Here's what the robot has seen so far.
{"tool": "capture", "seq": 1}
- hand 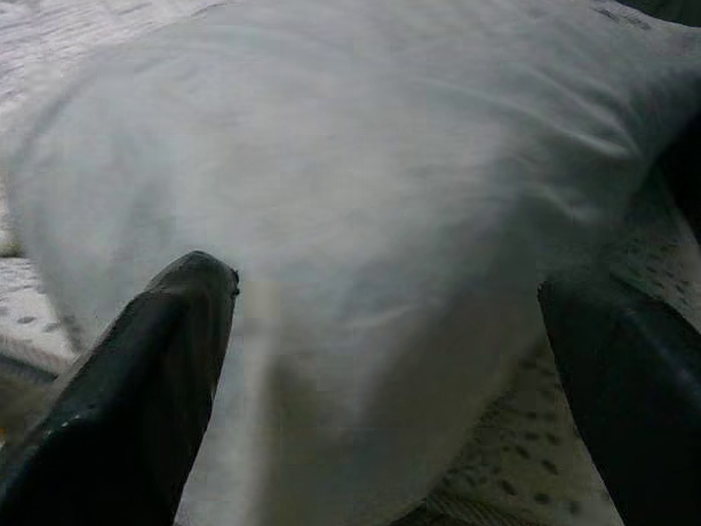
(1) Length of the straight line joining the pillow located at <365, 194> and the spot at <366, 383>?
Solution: 58 millimeters
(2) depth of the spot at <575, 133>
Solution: 219 millimeters
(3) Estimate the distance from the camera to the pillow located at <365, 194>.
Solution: 146 millimeters
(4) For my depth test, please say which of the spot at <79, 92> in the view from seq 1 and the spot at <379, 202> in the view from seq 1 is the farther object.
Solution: the spot at <79, 92> in the view from seq 1
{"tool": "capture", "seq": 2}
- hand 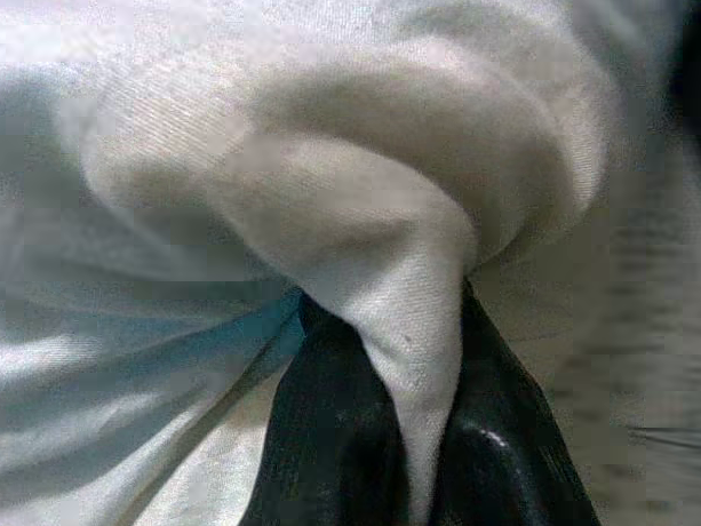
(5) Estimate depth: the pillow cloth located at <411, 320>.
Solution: 58 millimeters
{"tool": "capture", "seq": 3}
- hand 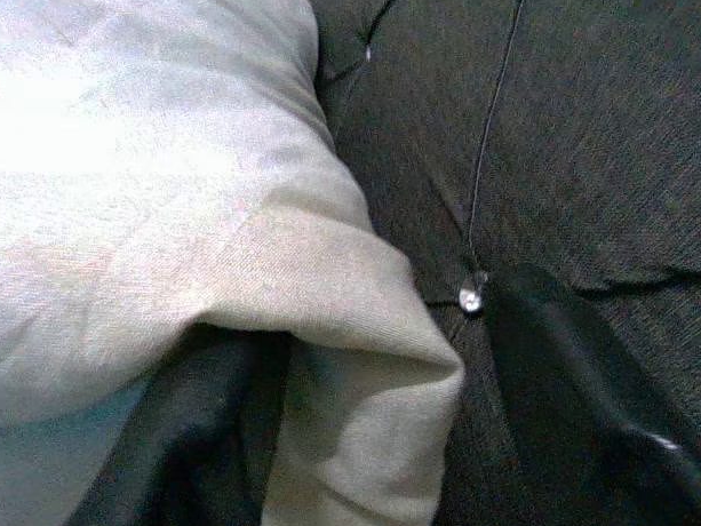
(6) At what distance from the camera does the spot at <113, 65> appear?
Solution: 128 millimeters
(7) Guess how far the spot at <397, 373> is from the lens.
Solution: 89 millimeters
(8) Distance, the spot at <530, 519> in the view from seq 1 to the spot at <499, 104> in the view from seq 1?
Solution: 200 millimeters
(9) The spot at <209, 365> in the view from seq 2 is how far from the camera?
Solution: 95 millimeters
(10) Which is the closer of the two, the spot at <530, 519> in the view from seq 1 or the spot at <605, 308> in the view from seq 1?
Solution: the spot at <605, 308> in the view from seq 1
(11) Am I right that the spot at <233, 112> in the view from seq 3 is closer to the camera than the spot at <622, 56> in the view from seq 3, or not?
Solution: yes
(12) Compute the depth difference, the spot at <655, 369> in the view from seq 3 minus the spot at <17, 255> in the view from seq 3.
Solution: 53 millimeters
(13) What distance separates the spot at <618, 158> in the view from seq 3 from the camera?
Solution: 149 millimeters
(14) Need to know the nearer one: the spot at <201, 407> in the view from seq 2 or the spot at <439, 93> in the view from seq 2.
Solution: the spot at <439, 93> in the view from seq 2
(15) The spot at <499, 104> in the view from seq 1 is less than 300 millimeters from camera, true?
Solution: yes
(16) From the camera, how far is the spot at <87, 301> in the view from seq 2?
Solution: 74 millimeters
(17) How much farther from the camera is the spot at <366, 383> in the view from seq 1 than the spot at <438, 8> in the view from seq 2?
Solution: 54 millimeters
